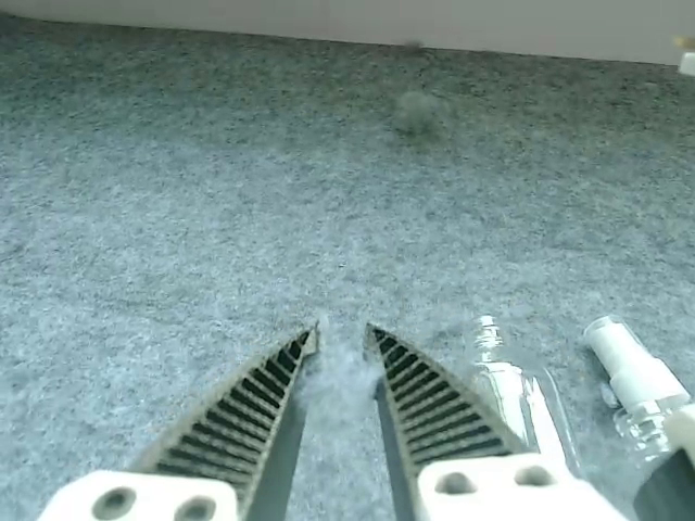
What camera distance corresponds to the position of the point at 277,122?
34.4 centimetres

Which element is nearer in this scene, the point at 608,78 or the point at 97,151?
the point at 97,151

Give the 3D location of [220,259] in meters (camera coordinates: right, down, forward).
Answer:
(-0.067, 0.001, 0.258)

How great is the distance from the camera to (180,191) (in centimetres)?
29.6

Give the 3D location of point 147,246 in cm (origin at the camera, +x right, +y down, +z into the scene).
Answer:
(-10.9, -0.6, 26.6)

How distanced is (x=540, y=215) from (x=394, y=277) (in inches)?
3.77

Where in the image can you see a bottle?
(510,380)

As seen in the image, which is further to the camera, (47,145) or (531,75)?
(531,75)

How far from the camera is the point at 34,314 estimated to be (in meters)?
0.238

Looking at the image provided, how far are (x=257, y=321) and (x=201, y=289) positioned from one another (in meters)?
0.037

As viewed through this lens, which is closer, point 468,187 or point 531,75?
point 468,187

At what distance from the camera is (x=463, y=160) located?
312 mm

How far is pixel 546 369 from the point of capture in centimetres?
21.3

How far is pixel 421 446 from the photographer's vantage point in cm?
8.9

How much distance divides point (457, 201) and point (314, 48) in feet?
0.703

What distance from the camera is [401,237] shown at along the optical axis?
0.878 feet

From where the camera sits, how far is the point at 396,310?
235 millimetres

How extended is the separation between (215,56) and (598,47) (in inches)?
12.28
